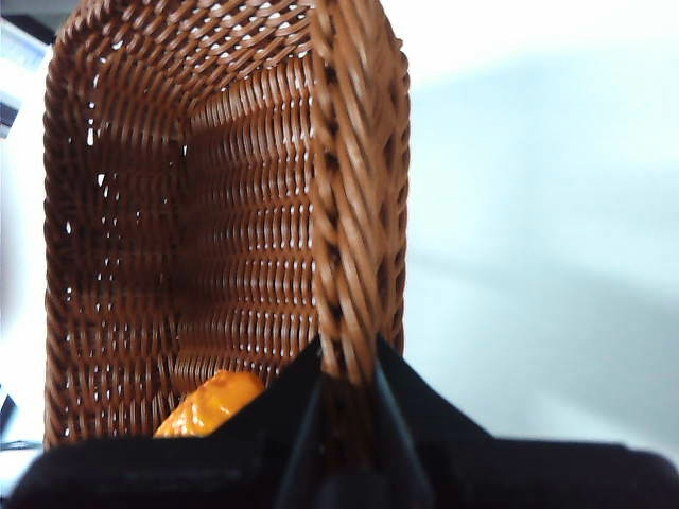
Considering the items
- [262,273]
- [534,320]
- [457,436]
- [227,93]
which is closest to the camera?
[457,436]

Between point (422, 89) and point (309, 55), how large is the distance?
16.5cm

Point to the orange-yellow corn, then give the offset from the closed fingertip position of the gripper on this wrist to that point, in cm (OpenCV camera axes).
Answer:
(210, 403), offset (-5.5, 2.9, 6.4)

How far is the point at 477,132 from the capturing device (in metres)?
0.310

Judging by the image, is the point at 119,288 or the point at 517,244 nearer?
the point at 119,288

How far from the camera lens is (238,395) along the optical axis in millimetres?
189

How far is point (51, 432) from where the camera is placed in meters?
0.210

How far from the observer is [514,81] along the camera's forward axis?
306 mm

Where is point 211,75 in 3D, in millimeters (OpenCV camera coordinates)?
(-66, -86, 233)

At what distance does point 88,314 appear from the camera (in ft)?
0.742

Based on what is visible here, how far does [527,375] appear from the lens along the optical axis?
0.258m

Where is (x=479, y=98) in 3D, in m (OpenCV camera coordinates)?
(0.087, -0.103, 0.317)

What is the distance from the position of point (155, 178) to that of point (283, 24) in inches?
4.26

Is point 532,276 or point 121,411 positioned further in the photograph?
point 532,276

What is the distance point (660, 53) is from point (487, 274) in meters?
0.152

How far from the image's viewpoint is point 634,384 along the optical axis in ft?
0.753

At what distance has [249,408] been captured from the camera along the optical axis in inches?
3.51

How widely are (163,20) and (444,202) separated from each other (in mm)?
188
